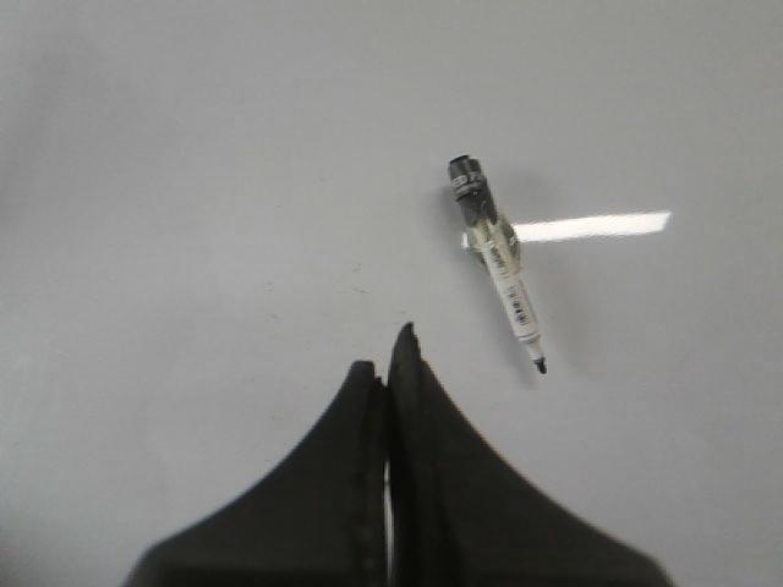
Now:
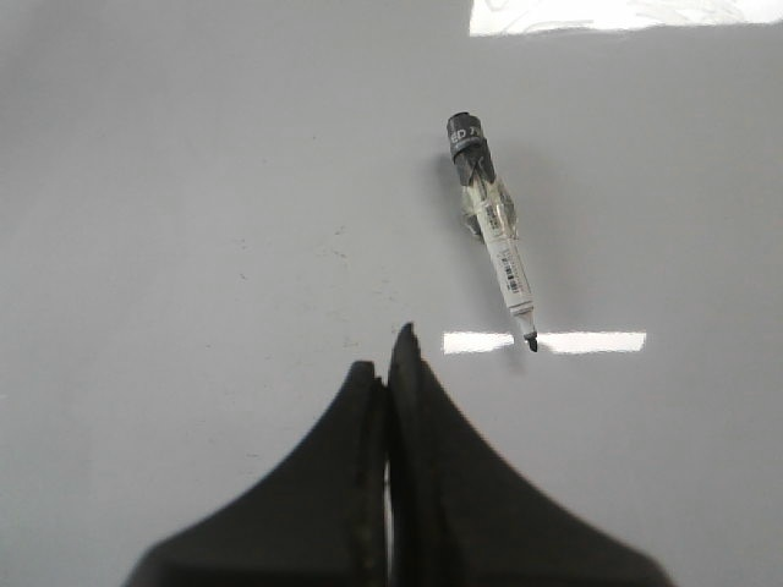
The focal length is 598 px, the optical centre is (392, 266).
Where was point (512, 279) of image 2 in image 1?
[519, 312]
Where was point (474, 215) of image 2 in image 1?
[480, 252]
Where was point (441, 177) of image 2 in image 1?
[446, 210]
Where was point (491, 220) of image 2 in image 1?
[496, 260]
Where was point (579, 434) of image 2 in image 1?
[587, 443]
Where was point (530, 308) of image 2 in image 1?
[537, 337]
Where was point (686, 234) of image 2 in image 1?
[685, 250]
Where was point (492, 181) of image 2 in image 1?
[495, 222]
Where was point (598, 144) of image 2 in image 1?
[598, 166]
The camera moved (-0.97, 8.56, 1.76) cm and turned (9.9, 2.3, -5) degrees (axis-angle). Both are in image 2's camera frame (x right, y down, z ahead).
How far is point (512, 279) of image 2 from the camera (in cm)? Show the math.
Same point in image 1: (519, 312)
Lens distortion: small
Corrected for the turn = (519, 312) rotated by (-9.9, -2.3, 5) degrees = (488, 428)
Disparity in y = 428 - 279 = 149 px
Pixels from centre = 428 - 266 = 162 px
Depth = (focal length * move down - pixels from centre * move ahead) / disparity = (598 * 8.56 - 162 * 1.76) / 149 = (5118.88 - 285.12) / 149 = 4833.76 / 149 = 32.4 cm
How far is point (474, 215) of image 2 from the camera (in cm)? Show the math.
Same point in image 1: (480, 252)
Lens distortion: small
Corrected for the turn = (480, 252) rotated by (-9.9, -2.3, 5) degrees = (453, 362)
Disparity in y = 362 - 215 = 147 px
Pixels from centre = 362 - 266 = 96 px
Depth = (focal length * move down - pixels from centre * move ahead) / disparity = (598 * 8.56 - 96 * 1.76) / 147 = (5118.88 - 168.96) / 147 = 4949.92 / 147 = 33.7 cm
